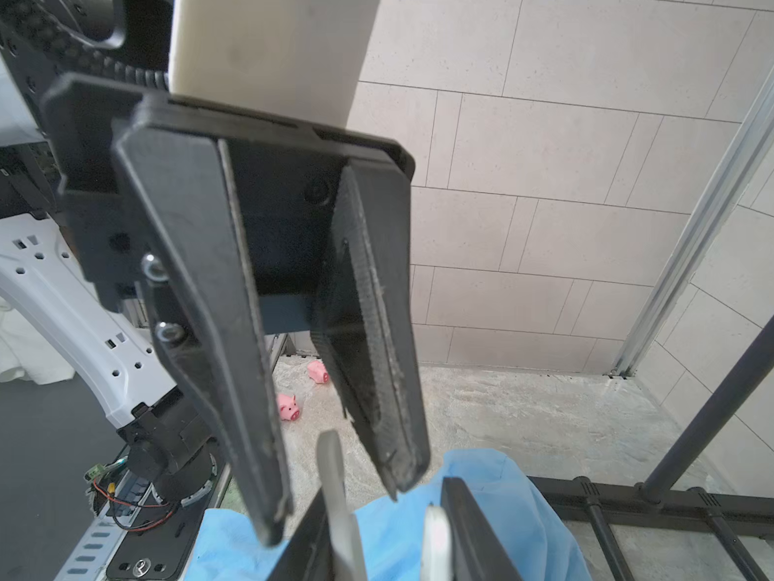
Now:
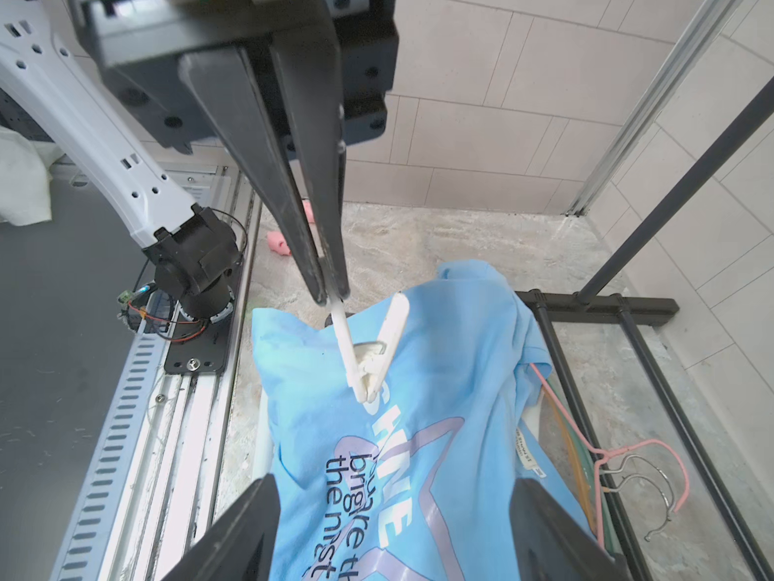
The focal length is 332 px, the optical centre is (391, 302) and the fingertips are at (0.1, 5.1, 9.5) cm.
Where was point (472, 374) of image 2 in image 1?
out of view
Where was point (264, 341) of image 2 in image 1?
[200, 564]
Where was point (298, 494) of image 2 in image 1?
out of view
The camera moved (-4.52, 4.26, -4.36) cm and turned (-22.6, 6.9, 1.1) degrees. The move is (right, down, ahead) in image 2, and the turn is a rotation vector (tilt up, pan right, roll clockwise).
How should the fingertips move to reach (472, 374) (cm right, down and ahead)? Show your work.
Match in image 1: out of view, so can't triangulate
Estimated depth: about 31.7 cm
Right of the camera: about 7.8 cm
Down from the camera: about 6.4 cm
From the fingertips = (right, down, depth) - fingertips = (7.8, 6.4, 31.7) - (0.1, 5.1, 9.5) = (7.7, 1.3, 22.2) cm
Between the fingers? no
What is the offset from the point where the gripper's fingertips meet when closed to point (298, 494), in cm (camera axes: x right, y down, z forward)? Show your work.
Match in image 1: out of view, so can't triangulate
Estimated depth: about 25.8 cm
Right of the camera: about -7.2 cm
Down from the camera: about 13.8 cm
From the fingertips = (right, down, depth) - fingertips = (-7.2, 13.8, 25.8) - (0.1, 5.1, 9.5) = (-7.3, 8.7, 16.3) cm
Between the fingers? no
